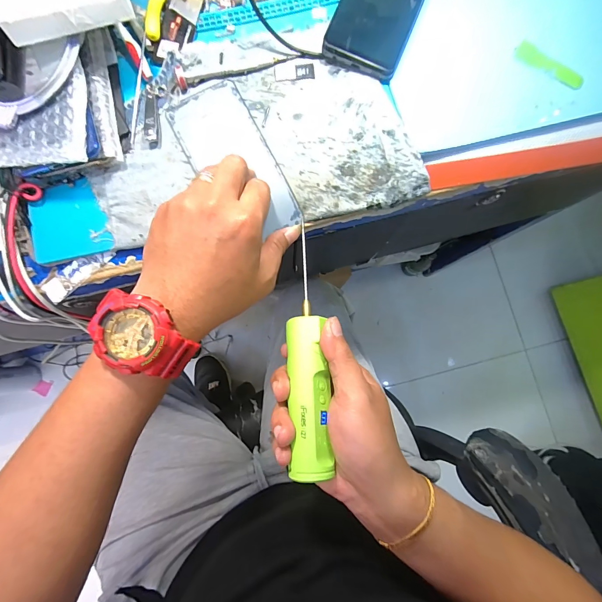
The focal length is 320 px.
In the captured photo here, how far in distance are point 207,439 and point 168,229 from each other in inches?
15.56

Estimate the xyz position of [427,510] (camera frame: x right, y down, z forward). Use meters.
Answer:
(0.091, 0.150, 0.231)

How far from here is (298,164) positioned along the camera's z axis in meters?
0.30

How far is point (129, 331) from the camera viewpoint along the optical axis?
20.7cm

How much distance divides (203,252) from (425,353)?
0.99 meters

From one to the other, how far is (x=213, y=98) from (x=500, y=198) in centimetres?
32.5

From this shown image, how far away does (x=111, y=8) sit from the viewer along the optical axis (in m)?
0.25

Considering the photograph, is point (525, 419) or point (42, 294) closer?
point (42, 294)

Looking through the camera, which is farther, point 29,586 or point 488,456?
point 488,456

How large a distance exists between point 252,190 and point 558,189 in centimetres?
38.2

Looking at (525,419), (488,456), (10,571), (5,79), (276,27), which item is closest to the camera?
(10,571)

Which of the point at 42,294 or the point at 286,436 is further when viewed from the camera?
the point at 42,294

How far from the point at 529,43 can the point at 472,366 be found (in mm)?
943

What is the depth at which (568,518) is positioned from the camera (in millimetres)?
357

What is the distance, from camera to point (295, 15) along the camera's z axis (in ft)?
1.04

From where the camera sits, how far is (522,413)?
1079 mm

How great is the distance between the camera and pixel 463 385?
105.0cm

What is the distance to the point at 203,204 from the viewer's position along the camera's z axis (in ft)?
0.74

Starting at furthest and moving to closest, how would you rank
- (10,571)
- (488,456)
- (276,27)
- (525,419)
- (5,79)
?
(525,419) > (488,456) > (276,27) > (5,79) > (10,571)

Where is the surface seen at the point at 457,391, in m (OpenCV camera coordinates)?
(0.507, 0.294, 1.045)

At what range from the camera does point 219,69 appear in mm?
310

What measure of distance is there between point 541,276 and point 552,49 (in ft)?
3.37

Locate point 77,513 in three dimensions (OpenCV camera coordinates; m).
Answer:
(-0.145, 0.137, 0.209)
